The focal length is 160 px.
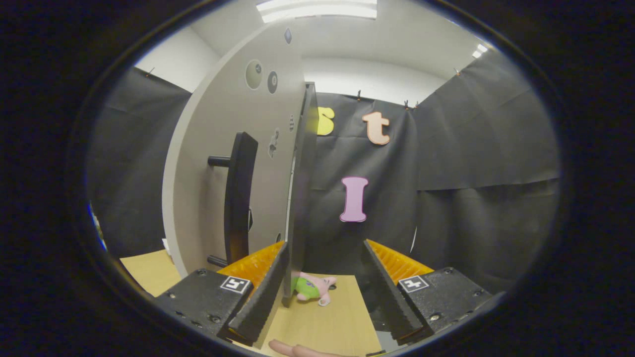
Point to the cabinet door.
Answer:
(223, 148)

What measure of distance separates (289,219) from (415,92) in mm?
1459

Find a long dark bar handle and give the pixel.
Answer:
(238, 198)

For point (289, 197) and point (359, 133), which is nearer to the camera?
point (289, 197)

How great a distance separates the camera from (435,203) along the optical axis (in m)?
0.729

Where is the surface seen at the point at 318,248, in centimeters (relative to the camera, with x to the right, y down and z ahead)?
(-2.4, 49.1, 91.2)

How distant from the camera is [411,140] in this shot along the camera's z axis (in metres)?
0.916

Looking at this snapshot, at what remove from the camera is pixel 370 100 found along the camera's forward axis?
993mm

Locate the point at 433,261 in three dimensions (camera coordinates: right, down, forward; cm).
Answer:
(63.7, 53.1, 61.8)

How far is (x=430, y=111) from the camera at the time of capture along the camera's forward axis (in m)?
0.741

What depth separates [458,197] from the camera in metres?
0.568

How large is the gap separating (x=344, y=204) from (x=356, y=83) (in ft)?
3.616

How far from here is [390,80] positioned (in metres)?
1.035

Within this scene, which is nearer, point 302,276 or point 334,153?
point 302,276

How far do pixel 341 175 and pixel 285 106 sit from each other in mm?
668

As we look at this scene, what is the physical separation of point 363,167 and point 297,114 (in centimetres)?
60.1

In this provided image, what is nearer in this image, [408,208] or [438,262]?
[438,262]

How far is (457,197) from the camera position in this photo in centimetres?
57.5

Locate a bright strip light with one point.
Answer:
(317, 9)

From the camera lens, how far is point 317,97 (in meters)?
1.014
